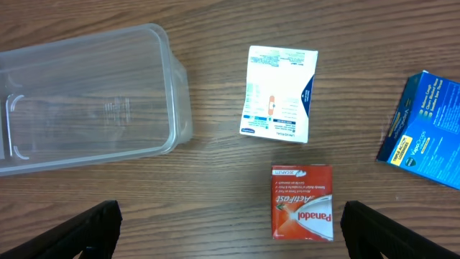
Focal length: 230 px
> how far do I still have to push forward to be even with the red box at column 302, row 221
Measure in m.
It's 0.131 meters.
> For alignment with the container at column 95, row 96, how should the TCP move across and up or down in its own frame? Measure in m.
Move the gripper 0.201 meters left and 0.030 meters down.
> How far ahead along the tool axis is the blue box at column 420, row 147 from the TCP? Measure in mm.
155 millimeters.
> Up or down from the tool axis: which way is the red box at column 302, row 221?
In the gripper's frame, pointing straight at the red box at column 302, row 221 requires the gripper to move down.
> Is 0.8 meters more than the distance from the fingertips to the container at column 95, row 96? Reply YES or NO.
YES
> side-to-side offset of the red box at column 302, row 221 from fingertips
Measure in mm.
About 87 millimeters right, I think.
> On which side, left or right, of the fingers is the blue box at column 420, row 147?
Right, no doubt.
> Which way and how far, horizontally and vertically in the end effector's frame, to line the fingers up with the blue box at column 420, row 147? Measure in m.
Aligning the claw with the blue box at column 420, row 147 in the gripper's frame takes 0.214 meters right and 0.055 meters down.
